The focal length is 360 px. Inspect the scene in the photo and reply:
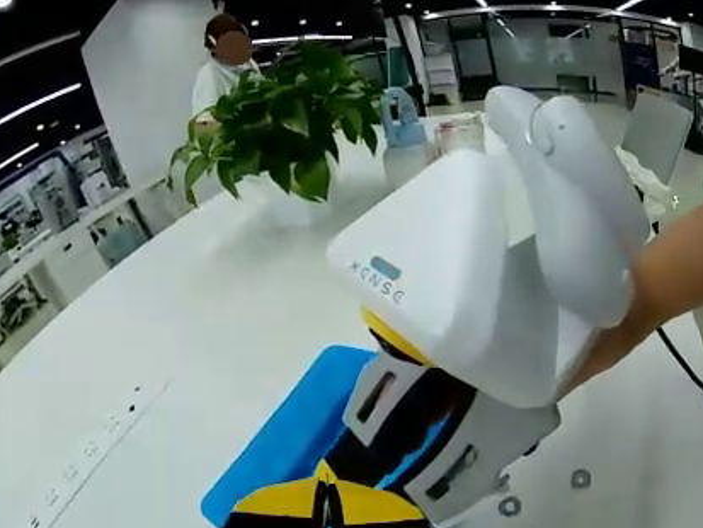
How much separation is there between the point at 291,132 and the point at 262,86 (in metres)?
0.097

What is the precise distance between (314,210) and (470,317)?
604 mm

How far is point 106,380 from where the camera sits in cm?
39.1

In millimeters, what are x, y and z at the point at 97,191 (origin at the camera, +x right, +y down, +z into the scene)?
(-1731, -552, 1991)

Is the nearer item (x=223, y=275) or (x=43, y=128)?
(x=223, y=275)

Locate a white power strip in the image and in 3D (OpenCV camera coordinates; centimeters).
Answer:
[92,452], at (-29.1, 20.6, 28.3)

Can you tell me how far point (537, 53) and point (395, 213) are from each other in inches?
221.32

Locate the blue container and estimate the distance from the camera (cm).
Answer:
[278,452], 23.0 cm

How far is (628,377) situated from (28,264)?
2.392m

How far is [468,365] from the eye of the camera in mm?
69

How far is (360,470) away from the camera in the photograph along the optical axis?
14.6 centimetres

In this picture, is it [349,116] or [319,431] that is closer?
[319,431]

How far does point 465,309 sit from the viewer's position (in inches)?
2.66

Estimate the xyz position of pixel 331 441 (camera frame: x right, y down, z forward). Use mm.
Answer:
(-15, 140, 257)

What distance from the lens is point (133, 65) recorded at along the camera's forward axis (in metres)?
1.865

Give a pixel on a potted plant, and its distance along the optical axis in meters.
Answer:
(278, 120), 0.479 meters

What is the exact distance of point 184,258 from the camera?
2.232 ft

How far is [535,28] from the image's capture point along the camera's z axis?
377.1 centimetres

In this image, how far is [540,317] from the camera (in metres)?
0.072
